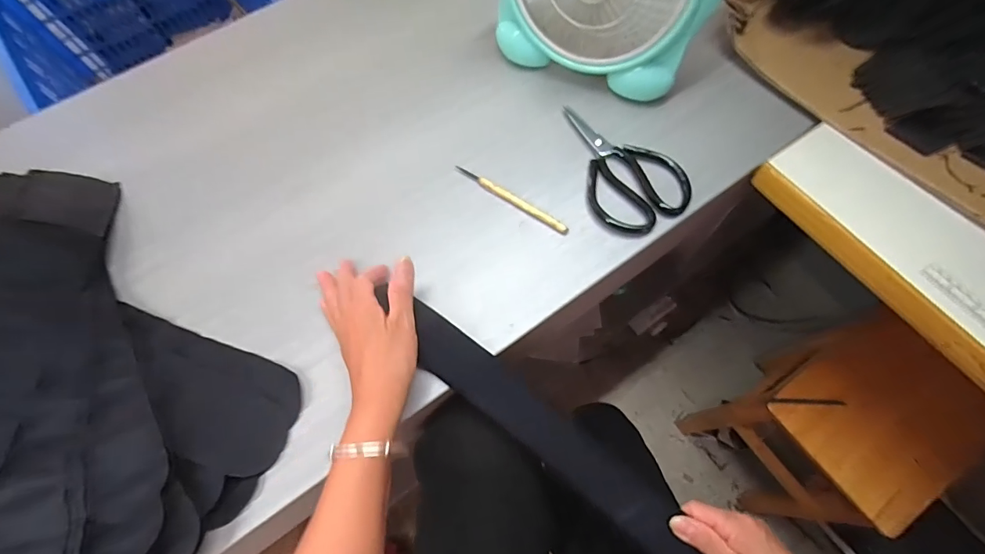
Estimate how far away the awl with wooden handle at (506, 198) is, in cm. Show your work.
Endpoints: (455, 165), (567, 232)
True size ≈ 14.3 cm
Size in pixels = sqrt((567 - 455)^2 + (232 - 165)^2) = 131 px
Focal length ≈ 440 px
Distance from the camera = focal length * true size / size in pixels = 440 * 14.3 / 131 = 48.0 cm
